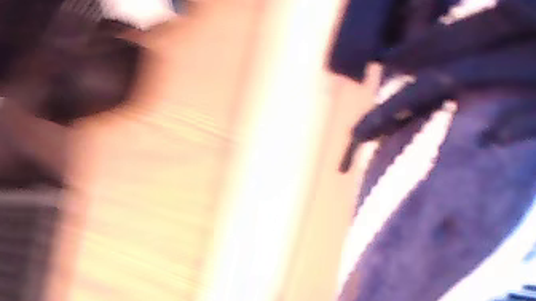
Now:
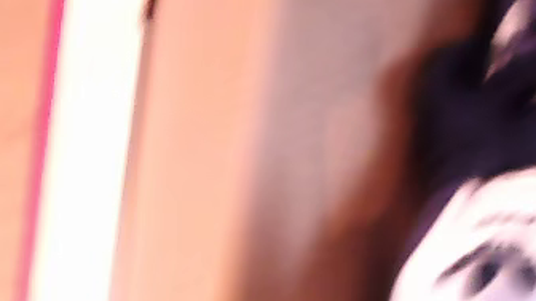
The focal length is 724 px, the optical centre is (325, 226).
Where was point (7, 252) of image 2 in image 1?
[180, 231]
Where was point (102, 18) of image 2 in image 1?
[278, 78]
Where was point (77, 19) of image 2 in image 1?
[262, 78]
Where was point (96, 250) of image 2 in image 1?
[253, 235]
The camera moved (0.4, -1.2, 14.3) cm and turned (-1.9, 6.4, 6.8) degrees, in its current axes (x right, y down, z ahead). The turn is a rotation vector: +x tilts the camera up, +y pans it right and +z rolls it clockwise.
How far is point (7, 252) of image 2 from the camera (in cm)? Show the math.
In image 1: (180, 231)
Lens distortion: small
Without the rotation = (180, 231) rotated by (1.9, -6.4, -6.8) degrees = (94, 229)
Shift in x = 94 − 7 = 87 px
Pixels from centre = 94 − 325 = -231 px
Depth = (focal length × move right − pixels from centre × move ahead) ÷ shift = (724 × 0.4 − (-231) × 14.3) ÷ 87 = (289.6 − (-3303.3)) ÷ 87 = 3592.9 ÷ 87 = 41.3 cm
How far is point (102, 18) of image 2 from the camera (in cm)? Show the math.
In image 1: (278, 78)
Lens distortion: small
Without the rotation = (278, 78) rotated by (1.9, -6.4, -6.8) degrees = (176, 62)
Shift in x = 176 − 102 = 74 px
Pixels from centre = 176 − 325 = -149 px
Depth = (focal length × move right − pixels from centre × move ahead) ÷ shift = (724 × 0.4 − (-149) × 14.3) ÷ 74 = (289.6 − (-2130.7)) ÷ 74 = 2420.3 ÷ 74 = 32.7 cm
